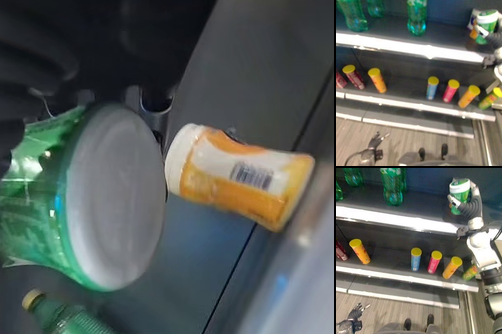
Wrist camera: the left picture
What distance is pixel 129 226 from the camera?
71 millimetres

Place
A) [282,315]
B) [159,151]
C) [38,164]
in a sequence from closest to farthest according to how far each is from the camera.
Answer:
[38,164] < [159,151] < [282,315]

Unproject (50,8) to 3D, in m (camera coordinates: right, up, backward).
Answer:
(-0.025, 0.034, -0.055)

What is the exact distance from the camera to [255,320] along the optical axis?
0.691 feet

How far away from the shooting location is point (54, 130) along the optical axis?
0.059 m

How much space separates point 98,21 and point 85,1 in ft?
0.058

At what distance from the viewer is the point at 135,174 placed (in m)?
0.069

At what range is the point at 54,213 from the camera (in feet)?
0.183

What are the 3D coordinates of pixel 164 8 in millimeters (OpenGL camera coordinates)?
(-1, 38, -65)

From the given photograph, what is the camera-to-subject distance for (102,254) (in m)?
0.061

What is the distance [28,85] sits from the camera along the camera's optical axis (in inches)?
2.34

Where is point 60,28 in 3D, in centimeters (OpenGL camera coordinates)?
(-2.4, 3.2, -5.8)

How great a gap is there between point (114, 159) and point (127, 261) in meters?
0.030

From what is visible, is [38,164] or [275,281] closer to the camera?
[38,164]

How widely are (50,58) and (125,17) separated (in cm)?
3.4

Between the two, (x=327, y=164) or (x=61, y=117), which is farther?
(x=327, y=164)

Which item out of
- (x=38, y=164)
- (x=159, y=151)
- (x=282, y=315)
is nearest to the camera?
(x=38, y=164)

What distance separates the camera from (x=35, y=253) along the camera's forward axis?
0.198 ft

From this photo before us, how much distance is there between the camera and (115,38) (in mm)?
79

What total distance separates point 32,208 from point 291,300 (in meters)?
0.189

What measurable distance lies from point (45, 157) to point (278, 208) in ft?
0.522

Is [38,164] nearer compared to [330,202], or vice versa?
[38,164]
